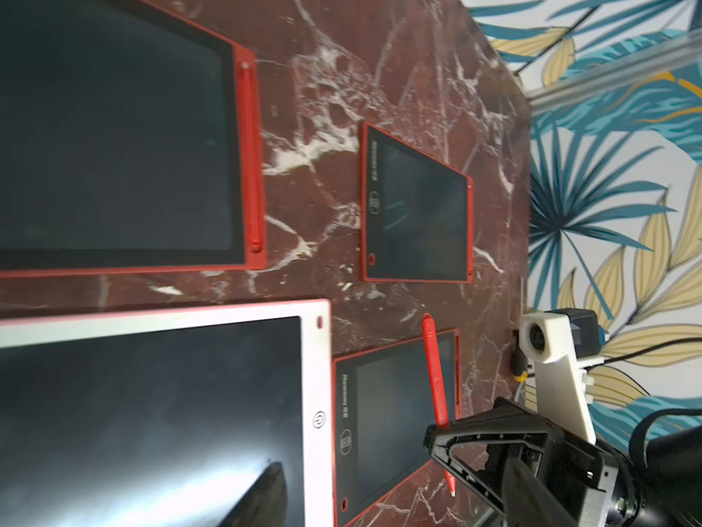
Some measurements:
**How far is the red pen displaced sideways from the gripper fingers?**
right: 2.5 centimetres

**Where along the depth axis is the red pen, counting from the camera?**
around 22.8 centimetres

